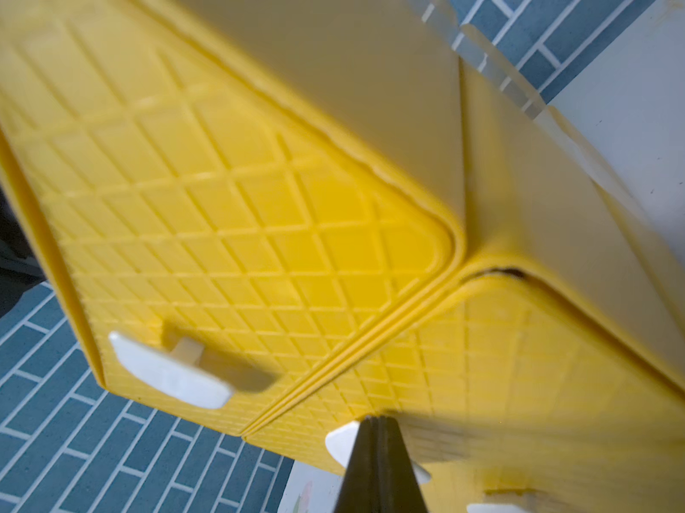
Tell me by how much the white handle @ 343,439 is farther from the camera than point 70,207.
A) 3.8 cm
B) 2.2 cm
A
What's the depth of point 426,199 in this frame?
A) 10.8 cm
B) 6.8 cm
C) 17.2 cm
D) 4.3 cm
D
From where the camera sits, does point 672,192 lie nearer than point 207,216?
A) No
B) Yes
A
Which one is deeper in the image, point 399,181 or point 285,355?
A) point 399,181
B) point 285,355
B
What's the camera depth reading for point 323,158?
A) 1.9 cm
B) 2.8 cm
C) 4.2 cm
C
